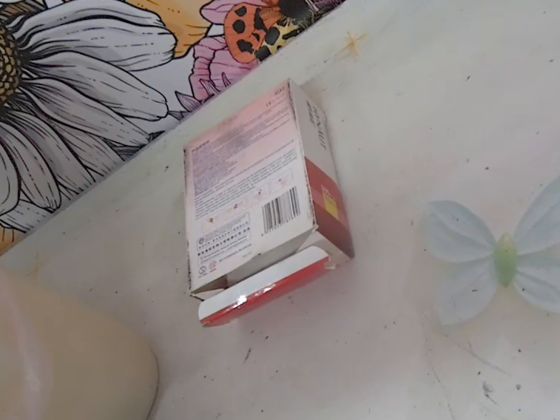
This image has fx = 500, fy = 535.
Nearer to camera: the surface at x=427, y=30, or the surface at x=251, y=80? Answer: The surface at x=427, y=30
For this image, is the camera closer to the surface at x=229, y=112 or not, when compared with the surface at x=239, y=364? Answer: Nope
How far is the surface at x=25, y=300 beyond the surface at x=537, y=248 as seen from the camera? Measure in centimetres. Answer: About 5.6 cm
Please report the distance between the lens and the surface at x=335, y=177. Measure in centimetres. Answer: About 37.0 cm
Checking: how far is the surface at x=229, y=112 from the surface at x=25, y=300? Measure in centimetres. Answer: About 24.7 cm
